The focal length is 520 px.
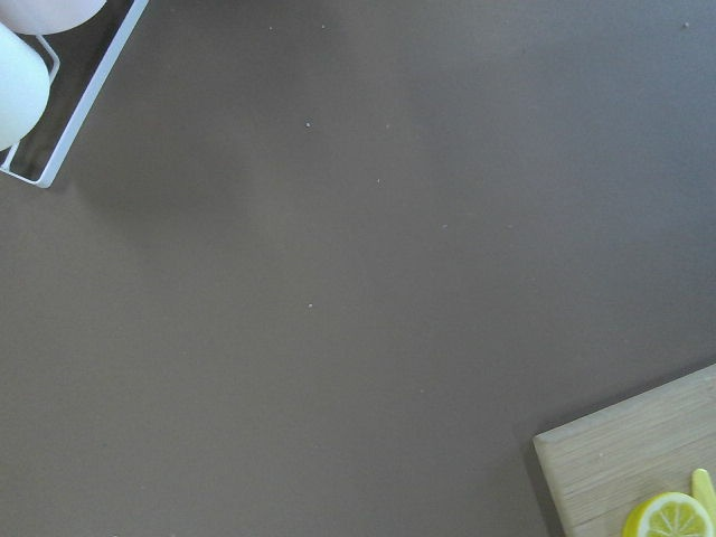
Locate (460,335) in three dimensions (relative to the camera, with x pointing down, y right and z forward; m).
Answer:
(0.048, 0.076, 0.387)

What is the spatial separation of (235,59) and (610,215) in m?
0.310

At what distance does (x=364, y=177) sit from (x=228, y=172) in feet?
0.324

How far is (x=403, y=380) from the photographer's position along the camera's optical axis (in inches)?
14.94

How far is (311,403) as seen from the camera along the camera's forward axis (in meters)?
0.371

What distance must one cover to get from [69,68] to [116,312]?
175 millimetres

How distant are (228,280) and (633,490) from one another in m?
0.330

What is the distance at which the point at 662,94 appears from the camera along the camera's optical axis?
41.9 centimetres

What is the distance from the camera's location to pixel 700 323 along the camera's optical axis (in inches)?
16.07

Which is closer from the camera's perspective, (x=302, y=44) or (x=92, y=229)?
(x=92, y=229)

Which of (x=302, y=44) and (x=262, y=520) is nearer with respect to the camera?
(x=262, y=520)

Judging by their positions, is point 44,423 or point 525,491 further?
point 525,491

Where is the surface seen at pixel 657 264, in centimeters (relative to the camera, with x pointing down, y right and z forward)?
(-0.5, 23.5, 40.8)

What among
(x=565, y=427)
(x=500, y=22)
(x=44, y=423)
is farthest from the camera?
(x=500, y=22)

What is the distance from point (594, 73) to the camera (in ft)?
1.358

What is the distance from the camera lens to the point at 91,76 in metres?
0.366

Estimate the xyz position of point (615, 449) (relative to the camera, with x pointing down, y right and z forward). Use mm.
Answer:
(130, 188, 378)

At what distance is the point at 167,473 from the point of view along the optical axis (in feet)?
1.171

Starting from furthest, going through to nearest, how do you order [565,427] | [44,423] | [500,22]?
[500,22] → [565,427] → [44,423]

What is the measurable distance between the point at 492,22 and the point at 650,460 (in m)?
0.352

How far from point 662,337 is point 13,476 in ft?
1.573

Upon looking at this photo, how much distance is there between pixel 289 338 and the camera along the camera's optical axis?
0.372 meters

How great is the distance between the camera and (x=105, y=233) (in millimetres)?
363
